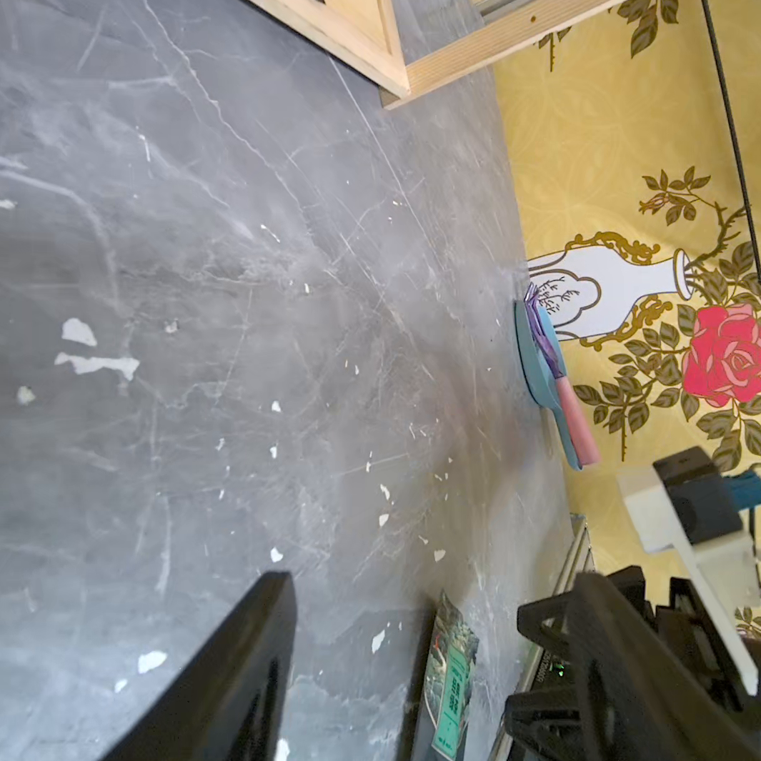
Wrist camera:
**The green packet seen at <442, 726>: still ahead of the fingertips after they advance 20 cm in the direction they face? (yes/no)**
No

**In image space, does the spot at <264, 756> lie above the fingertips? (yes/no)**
No.

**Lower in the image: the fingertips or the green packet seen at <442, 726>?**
The green packet seen at <442, 726> is lower in the image.

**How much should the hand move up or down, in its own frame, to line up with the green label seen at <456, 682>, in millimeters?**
You'd move 220 mm down.

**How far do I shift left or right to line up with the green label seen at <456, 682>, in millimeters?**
About 19 mm right.

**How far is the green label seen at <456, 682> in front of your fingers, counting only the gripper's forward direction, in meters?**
0.105 m.

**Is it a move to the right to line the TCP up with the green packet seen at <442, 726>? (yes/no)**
Yes

